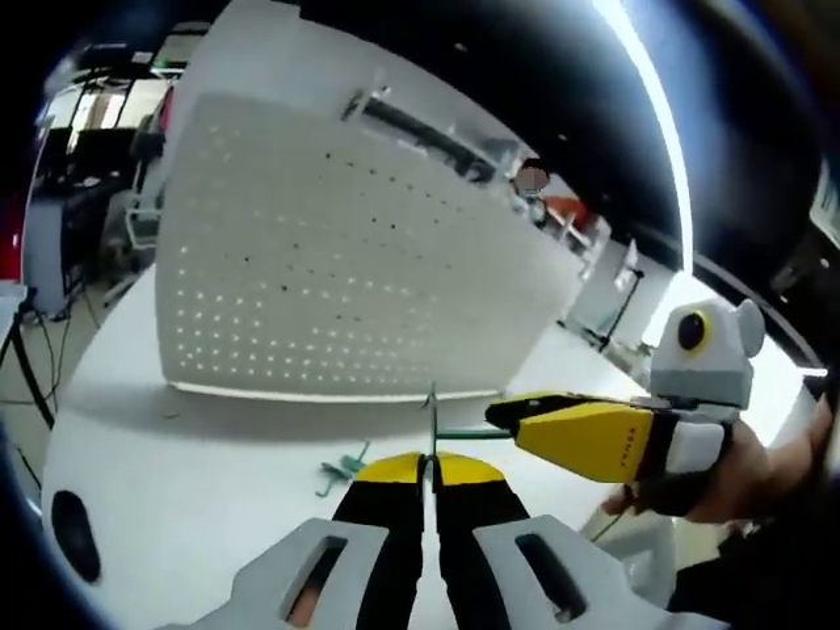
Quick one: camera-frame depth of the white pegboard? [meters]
0.280
